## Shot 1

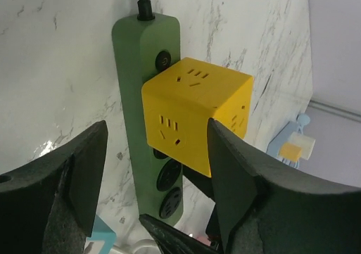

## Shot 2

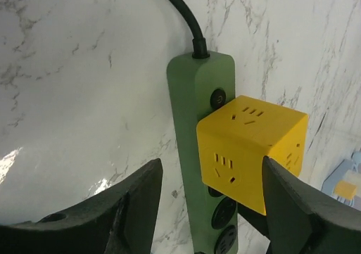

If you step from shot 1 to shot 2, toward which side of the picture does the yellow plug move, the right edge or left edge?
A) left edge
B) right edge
B
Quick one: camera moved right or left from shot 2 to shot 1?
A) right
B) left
A
